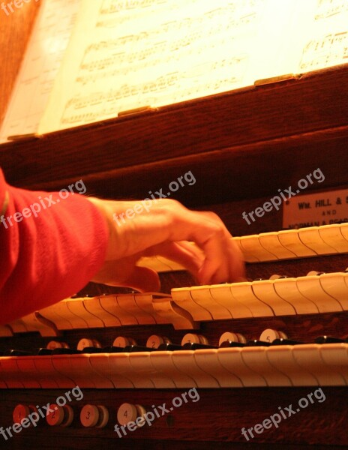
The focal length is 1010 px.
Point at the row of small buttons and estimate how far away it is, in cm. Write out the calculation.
Location: (85, 415)
Opposite edges: (13, 415), (145, 413)
Size in the image = √((145 - 13)² + (415 - 413)²) = 132 px
Real size ≈ 10.5 cm
Depth = focal length × real size / size in the image = 1010 × 10.5 / 132 = 80.3 cm
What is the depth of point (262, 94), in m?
0.856
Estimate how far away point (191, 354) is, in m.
0.743
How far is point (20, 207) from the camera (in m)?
0.709
